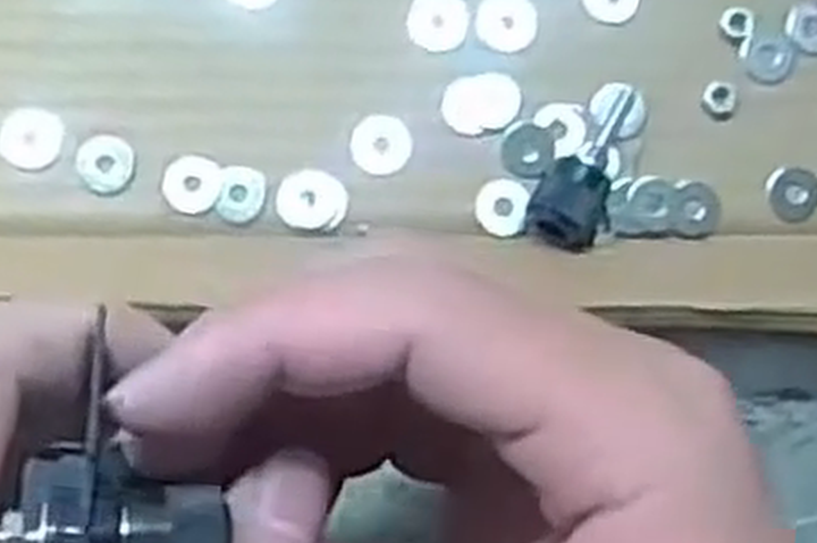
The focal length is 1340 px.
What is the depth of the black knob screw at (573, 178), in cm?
28.8
